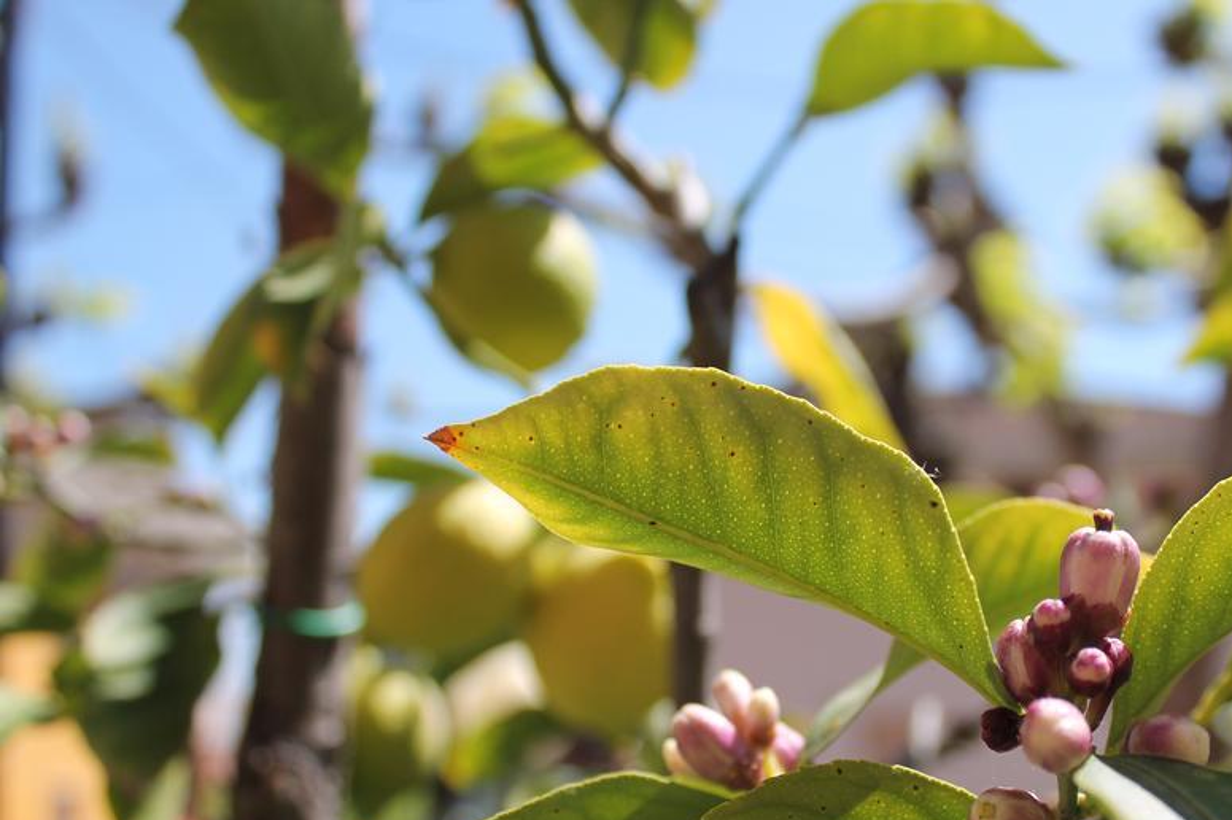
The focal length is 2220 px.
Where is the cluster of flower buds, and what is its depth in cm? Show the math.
Position in the image: (733, 736)
Edges: (662, 744), (800, 733)
Size in the image = √((800 - 662)² + (744 - 733)²) = 138 px
True size ≈ 2.4 cm
Distance = focal length × true size / size in the image = 2220 × 2.4 / 138 = 38.6 cm
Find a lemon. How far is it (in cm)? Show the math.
Position in the image: (449, 571)
Edges: (380, 642), (514, 501)
Size in the image = √((514 - 380)² + (642 - 501)²) = 195 px
True size ≈ 5.1 cm
Distance = focal length × true size / size in the image = 2220 × 5.1 / 195 = 58.1 cm
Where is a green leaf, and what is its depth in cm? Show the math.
Position in the image: (739, 498)
Edges: (442, 429), (973, 587)
Size in the image = √((973 - 442)² + (587 - 429)²) = 554 px
True size ≈ 8.5 cm
Distance = focal length × true size / size in the image = 2220 × 8.5 / 554 = 34.1 cm
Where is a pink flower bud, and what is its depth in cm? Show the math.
Position in the image: (1099, 574)
Edges: (1097, 636), (1102, 510)
Size in the image = √((1102 - 1097)² + (636 - 510)²) = 126 px
True size ≈ 2.0 cm
Distance = focal length × true size / size in the image = 2220 × 2.0 / 126 = 35.2 cm
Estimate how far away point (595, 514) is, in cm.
34.2
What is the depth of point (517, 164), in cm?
55.1
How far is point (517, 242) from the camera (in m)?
0.557
